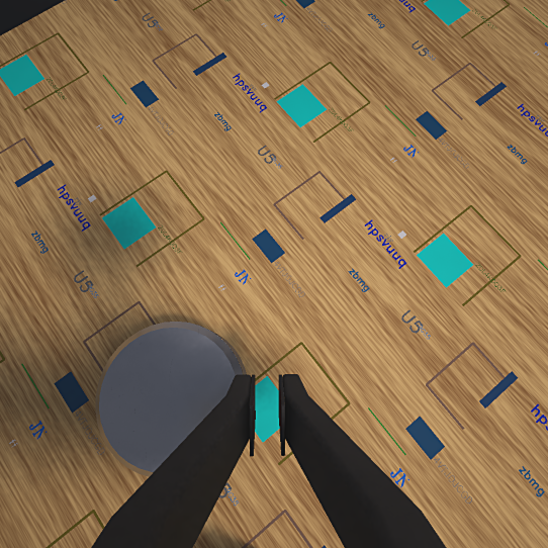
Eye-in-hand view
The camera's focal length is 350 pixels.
(1) how far away is pixel column 542, row 323 from the camera in this shot
Round it.
Solution: 24cm
(2) How far is the can at column 162, row 390 located from pixel column 454, row 51? Round it.
Solution: 35cm
(3) Now find how far pixel column 438, row 99 is from pixel column 188, row 39. Round it.
Solution: 21cm
(4) Estimate depth: the can at column 162, row 390. Round it.
Solution: 20cm
(5) What's the depth of pixel column 58, row 337 in this frame? Round it.
Solution: 24cm
(6) How far away does pixel column 85, row 400 sit from the point where this was shot? Round it.
Solution: 23cm
(7) does pixel column 482, row 409 sit further than 42cm away from the lens
Answer yes or no.
Solution: no
(8) Say whether pixel column 188, row 39 is located less than 41cm from the camera that shot this. Answer yes or no.
Solution: yes
